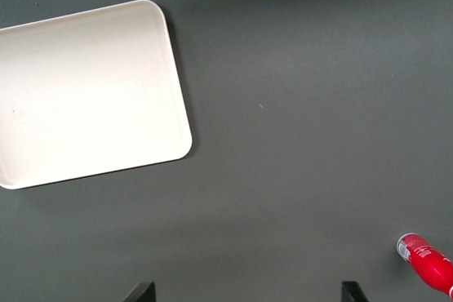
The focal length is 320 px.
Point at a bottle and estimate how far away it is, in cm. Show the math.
Pixel: (434, 270)
Edge pixels: (426, 283), (450, 259)
Apparent size = √((450 − 426)² + (283 − 259)²) = 34 px
Physical size ≈ 5.1 cm
Distance from the camera = focal length × physical size / apparent size = 320 × 5.1 / 34 = 48.0 cm
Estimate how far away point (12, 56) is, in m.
0.535
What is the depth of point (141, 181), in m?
0.574
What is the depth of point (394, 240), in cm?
59.1
